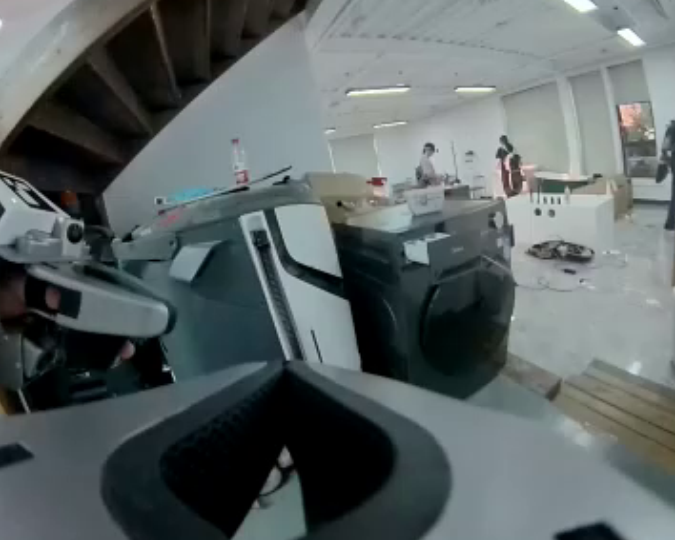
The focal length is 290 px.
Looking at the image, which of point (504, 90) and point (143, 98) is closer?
point (143, 98)

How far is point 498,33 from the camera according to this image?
2848mm

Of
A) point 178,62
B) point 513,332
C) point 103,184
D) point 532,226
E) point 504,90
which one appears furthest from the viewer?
point 504,90

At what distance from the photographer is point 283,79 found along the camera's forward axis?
6.288 feet

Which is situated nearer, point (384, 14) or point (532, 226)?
point (384, 14)

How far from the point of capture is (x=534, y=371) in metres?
1.366

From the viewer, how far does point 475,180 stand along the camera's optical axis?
5.135 meters

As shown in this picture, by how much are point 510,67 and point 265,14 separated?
4732 mm

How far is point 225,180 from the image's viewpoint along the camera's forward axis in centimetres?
191.2

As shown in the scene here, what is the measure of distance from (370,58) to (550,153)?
12.197 ft

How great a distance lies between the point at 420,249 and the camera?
94.5cm

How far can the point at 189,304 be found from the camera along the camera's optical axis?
0.717 metres

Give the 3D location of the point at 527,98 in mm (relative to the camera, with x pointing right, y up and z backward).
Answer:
(3691, 3039, -4425)

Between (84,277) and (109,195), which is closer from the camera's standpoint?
(84,277)

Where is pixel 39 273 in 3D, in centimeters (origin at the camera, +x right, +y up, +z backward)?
(-19.4, -1.0, -13.1)

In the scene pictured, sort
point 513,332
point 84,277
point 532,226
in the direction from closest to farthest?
point 84,277, point 513,332, point 532,226

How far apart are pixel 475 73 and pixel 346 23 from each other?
10.029 ft

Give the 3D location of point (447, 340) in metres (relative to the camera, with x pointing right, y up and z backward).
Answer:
(0.417, -0.271, -1.086)

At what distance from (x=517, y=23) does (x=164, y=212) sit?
14.367 ft

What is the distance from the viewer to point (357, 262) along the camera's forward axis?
4.063 feet

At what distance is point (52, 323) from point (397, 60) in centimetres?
451.7

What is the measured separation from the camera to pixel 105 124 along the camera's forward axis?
3.563ft

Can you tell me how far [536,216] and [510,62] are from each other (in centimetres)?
273.5
